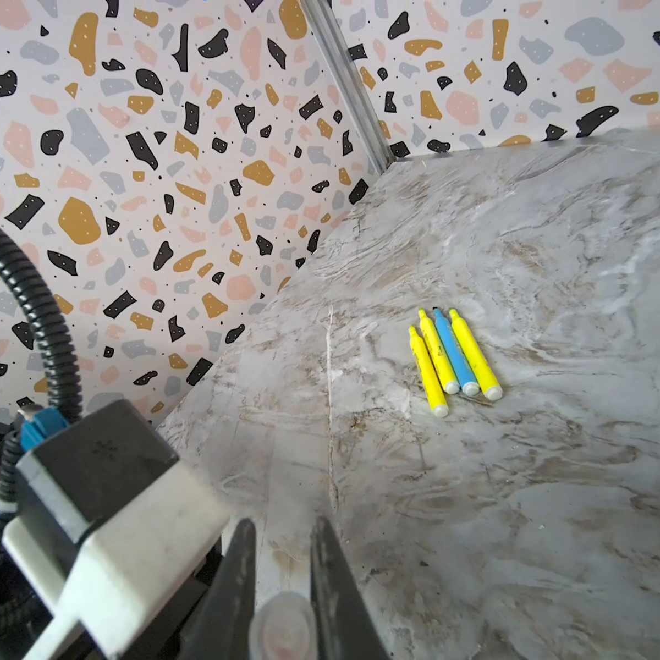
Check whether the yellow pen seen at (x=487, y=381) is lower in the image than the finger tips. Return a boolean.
False
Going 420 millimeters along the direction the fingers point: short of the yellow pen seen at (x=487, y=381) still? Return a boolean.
False
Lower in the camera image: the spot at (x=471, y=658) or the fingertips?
The spot at (x=471, y=658)
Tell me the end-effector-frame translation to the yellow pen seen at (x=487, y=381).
193 millimeters to the right, 110 millimeters down, 223 millimeters forward
